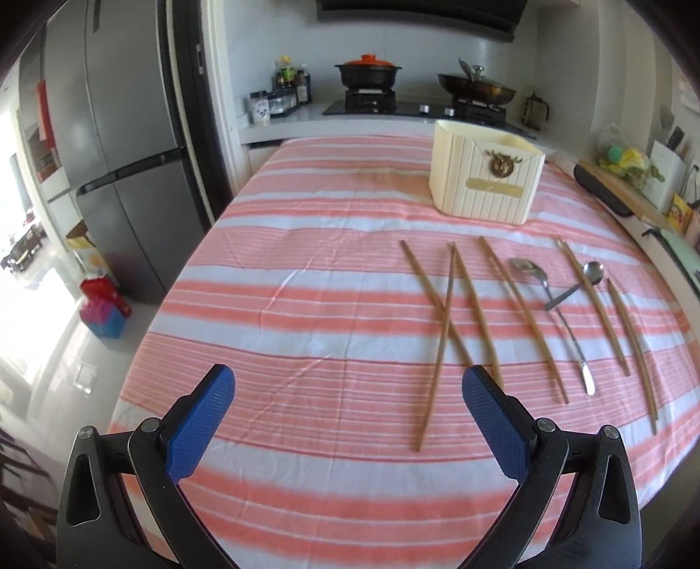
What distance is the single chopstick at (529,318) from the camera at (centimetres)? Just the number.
23.3
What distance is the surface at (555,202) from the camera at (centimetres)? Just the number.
41.8
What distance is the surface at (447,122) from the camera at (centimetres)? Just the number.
36.6
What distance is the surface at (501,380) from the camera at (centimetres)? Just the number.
19.2
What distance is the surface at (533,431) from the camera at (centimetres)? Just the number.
6.0
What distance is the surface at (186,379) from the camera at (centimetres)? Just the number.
19.8
